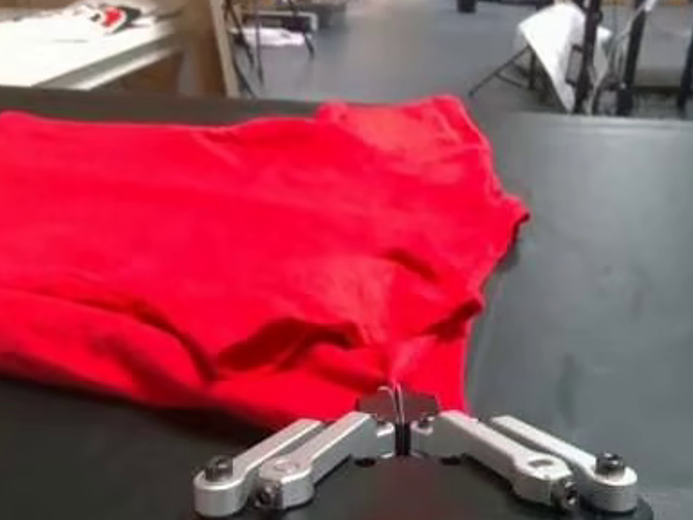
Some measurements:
Q1. Estimate the camera's range to the cloth at x=183, y=224.
(A) 18 cm (B) 87 cm (C) 40 cm
A1. (C)

Q2. So how far away from us is the surface at x=210, y=439 in this picture?
(A) 5 cm (B) 12 cm (C) 25 cm
A2. (C)

Q3. Which one is less deep in the scene, the surface at x=547, y=269 or the surface at x=661, y=159?
(A) the surface at x=661, y=159 (B) the surface at x=547, y=269
A3. (B)

Q4. Say which is more distant from the camera: the surface at x=392, y=374 or the surface at x=150, y=266.
(A) the surface at x=392, y=374 (B) the surface at x=150, y=266
A4. (B)

